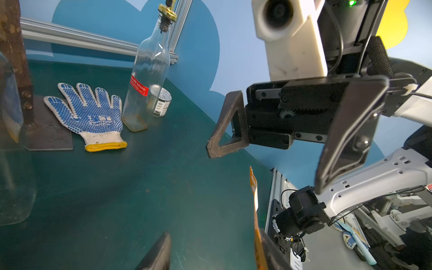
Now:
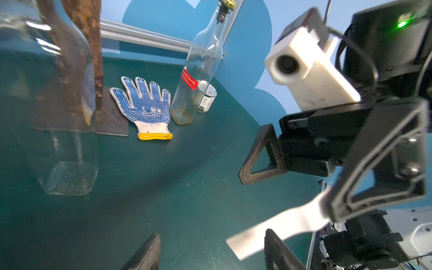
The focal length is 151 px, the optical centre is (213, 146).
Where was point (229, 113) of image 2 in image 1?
[187, 116]
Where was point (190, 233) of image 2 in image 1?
[153, 238]
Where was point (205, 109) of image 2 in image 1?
[161, 114]
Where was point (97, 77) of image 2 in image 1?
[23, 87]
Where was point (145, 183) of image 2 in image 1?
[99, 197]
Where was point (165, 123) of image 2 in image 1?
[117, 132]
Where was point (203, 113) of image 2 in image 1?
[160, 117]
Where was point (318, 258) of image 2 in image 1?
[272, 234]
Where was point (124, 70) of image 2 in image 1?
[61, 76]
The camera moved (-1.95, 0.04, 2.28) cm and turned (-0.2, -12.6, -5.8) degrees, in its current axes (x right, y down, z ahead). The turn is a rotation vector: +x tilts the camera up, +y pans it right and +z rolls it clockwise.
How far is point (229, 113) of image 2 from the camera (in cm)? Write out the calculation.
Same point in image 1: (187, 116)
Lens distortion: small
Corrected for the turn = (187, 116) rotated by (0.2, 12.6, 5.8) degrees = (224, 115)
Disparity in x = 224 - 229 = -5 px, too small to triangulate
Depth ≈ 55.7 cm
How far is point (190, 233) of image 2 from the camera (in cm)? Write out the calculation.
Same point in image 1: (153, 238)
Lens distortion: small, but non-square pixels can throw off triangulation
Depth ≈ 25.5 cm
